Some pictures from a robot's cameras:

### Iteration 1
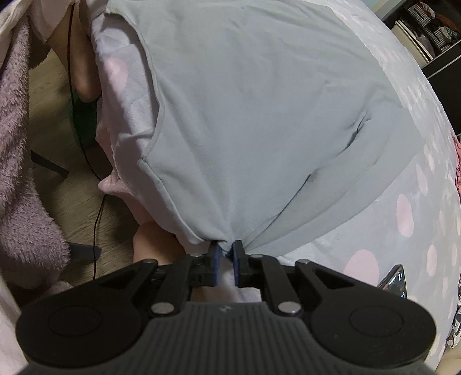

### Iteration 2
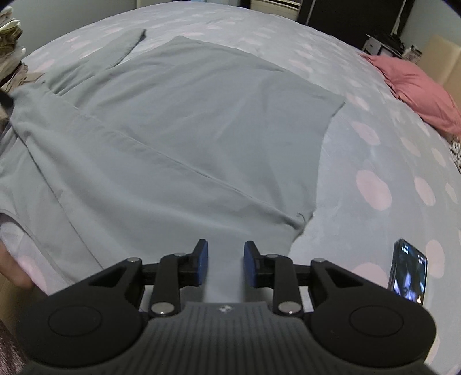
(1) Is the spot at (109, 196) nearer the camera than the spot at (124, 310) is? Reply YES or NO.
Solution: NO
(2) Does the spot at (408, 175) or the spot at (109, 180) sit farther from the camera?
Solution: spot at (408, 175)
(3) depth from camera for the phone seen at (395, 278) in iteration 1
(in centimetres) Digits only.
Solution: 20.8
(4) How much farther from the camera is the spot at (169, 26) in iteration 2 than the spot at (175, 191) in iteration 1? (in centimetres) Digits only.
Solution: 41.0
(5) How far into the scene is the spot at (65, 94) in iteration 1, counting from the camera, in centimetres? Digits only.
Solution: 59.4
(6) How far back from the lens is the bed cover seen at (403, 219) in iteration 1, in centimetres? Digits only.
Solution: 25.2
